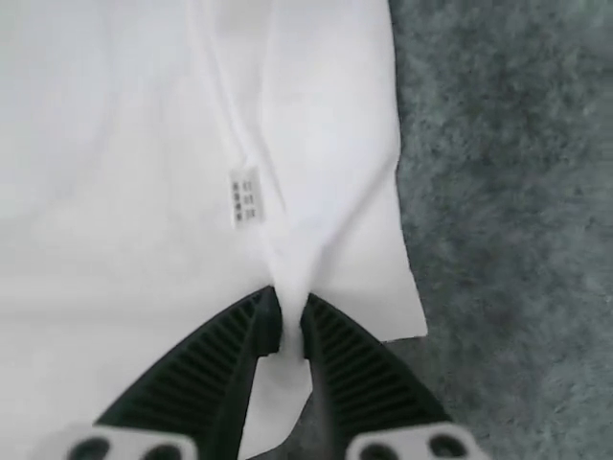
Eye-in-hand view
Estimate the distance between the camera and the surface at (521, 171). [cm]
Approximately 14.2 cm.
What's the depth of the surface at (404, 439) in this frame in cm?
The camera is 7.3 cm from the surface at (404, 439).
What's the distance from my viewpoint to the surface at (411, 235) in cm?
Estimated at 13.9 cm.
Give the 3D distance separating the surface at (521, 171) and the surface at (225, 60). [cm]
roughly 9.9 cm
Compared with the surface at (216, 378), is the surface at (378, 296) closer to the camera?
no
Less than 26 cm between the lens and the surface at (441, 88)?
yes
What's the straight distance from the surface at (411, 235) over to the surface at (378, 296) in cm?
About 2.2 cm apart.
